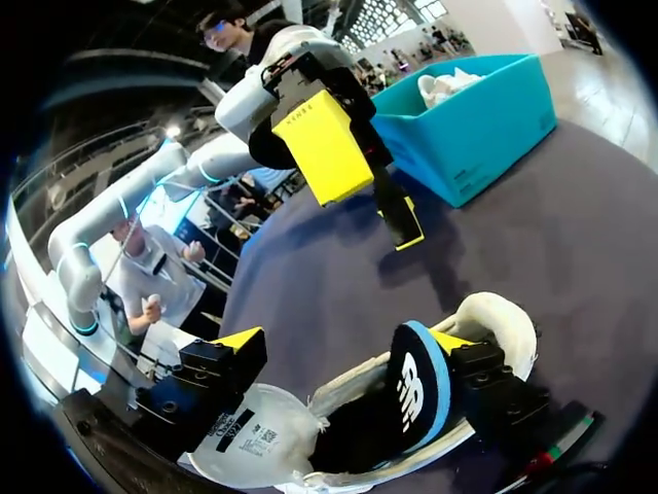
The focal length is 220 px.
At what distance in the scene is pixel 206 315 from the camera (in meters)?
1.162

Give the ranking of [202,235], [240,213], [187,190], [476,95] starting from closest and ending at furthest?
[476,95], [187,190], [202,235], [240,213]

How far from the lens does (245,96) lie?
8.18 inches

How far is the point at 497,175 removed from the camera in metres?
0.236

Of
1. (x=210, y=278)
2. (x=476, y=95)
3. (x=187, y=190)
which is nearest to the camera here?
(x=476, y=95)

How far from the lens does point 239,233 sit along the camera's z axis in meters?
3.694

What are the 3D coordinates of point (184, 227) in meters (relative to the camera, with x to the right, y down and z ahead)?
(-2.213, -0.349, 2.414)

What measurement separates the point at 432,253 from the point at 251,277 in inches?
20.70

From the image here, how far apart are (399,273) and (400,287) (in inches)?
0.85

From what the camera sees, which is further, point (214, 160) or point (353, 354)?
point (214, 160)

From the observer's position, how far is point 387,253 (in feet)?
1.004

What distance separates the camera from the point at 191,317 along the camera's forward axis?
3.532 feet

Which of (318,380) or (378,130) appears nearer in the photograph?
(318,380)

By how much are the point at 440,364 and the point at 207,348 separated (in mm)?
92

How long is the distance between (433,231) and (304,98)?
9.79 inches

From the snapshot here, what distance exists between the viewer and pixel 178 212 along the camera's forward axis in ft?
5.503

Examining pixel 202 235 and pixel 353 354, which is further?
pixel 202 235

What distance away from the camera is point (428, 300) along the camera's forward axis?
22.1 cm

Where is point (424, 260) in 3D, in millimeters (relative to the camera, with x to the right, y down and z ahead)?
(100, 10, 256)

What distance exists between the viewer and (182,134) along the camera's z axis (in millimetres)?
4514

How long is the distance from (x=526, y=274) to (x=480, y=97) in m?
0.206

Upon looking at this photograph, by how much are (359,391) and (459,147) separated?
26.2cm

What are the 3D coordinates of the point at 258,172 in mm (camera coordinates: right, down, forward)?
(-1285, -1220, 2945)
